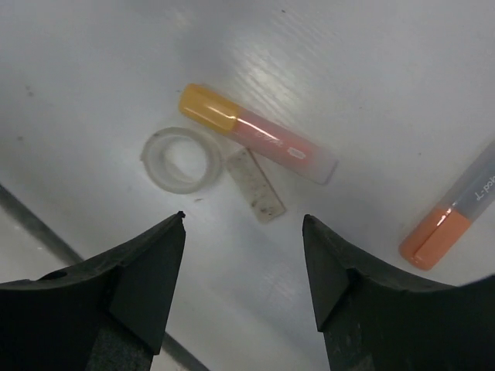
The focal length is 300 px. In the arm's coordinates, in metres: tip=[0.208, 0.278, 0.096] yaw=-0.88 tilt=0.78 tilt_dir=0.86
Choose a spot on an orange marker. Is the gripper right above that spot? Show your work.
Orange marker: pixel (472, 195)
Where the gripper would land: (262, 200)
Error right in the image ≈ 0.137 m
Error up in the image ≈ 0.007 m
Image right, in the arm's axes = (cos(yaw), sin(yaw)) = (cos(-0.88), sin(-0.88)) = (0.637, -0.771)
Image up, in the arm's axes = (-sin(yaw), cos(yaw)) = (0.771, 0.637)
Move = error right × image right + error up × image up = 0.137 × (0.637, -0.771) + 0.007 × (0.771, 0.637) = (0.093, -0.101) m
New position = tip + move = (0.208, 0.278) + (0.093, -0.101) = (0.301, 0.177) m
Distance to move = √(0.093² + (-0.101)²) = 0.137 m
Lined up (within 0.02 m)? 0.137 ≥ 0.02, so no
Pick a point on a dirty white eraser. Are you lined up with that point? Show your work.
Dirty white eraser: pixel (243, 168)
Where the gripper would land: (262, 200)
Error right in the image ≈ -0.014 m
Error up in the image ≈ 0.023 m
Image right, in the arm's axes = (cos(yaw), sin(yaw)) = (cos(-0.88), sin(-0.88)) = (0.637, -0.771)
Image up, in the arm's axes = (-sin(yaw), cos(yaw)) = (0.771, 0.637)
Move = error right × image right + error up × image up = -0.014 × (0.637, -0.771) + 0.023 × (0.771, 0.637) = (0.009, 0.025) m
New position = tip + move = (0.208, 0.278) + (0.009, 0.025) = (0.217, 0.303) m
Distance to move = √(0.009² + 0.025²) = 0.027 m
Lined up (within 0.02 m)? 0.027 ≥ 0.02, so no
